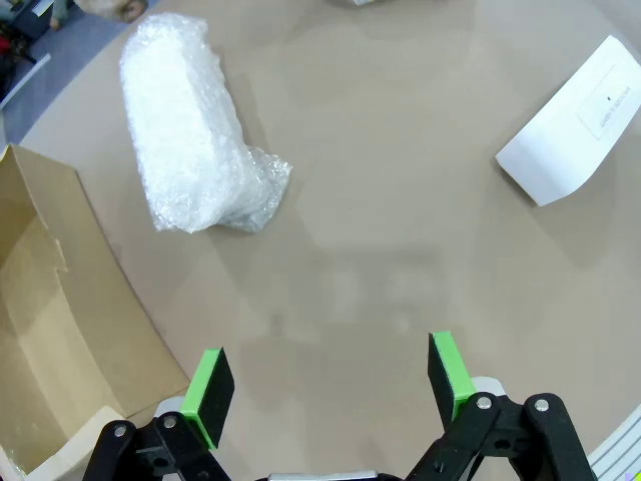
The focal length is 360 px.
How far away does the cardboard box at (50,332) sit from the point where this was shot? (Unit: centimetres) Around 28.3 centimetres.
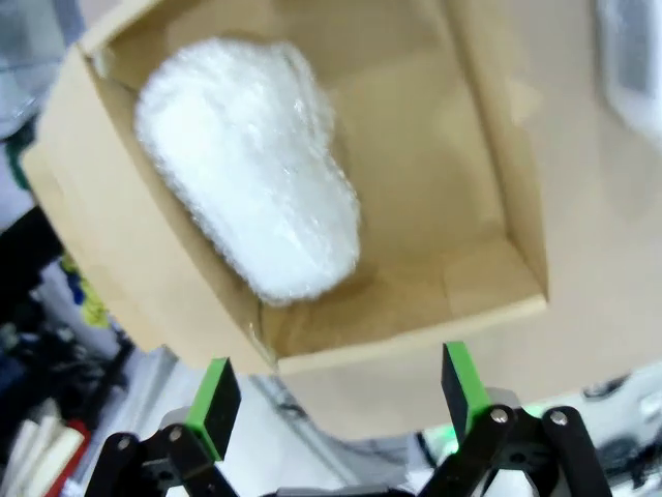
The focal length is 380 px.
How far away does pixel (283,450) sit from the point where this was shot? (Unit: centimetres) Around 156.1 centimetres.
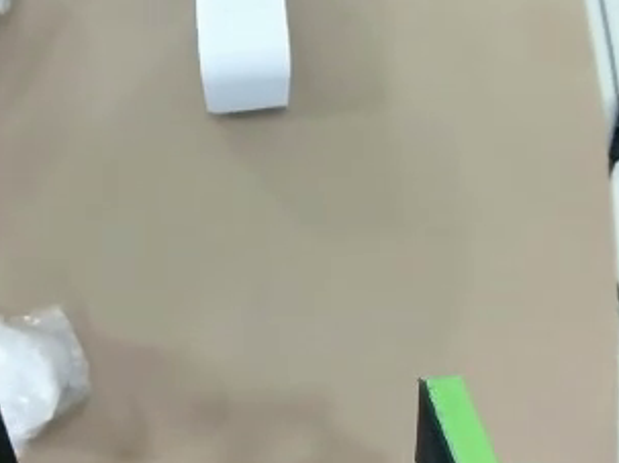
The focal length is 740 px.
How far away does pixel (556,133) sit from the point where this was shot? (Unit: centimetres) Around 44.1 centimetres.
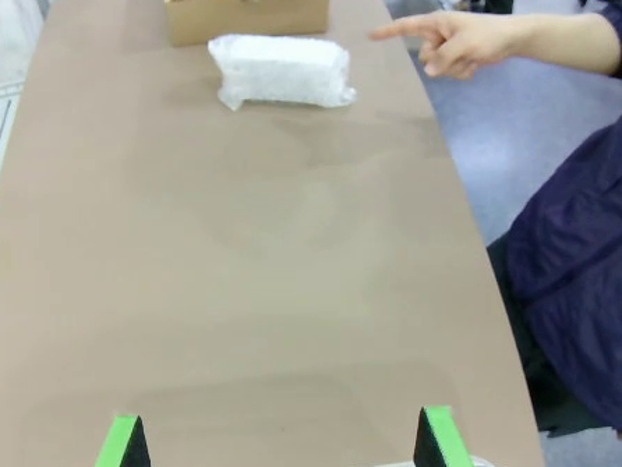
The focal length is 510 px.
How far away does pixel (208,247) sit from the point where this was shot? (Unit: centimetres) Around 55.1 centimetres.
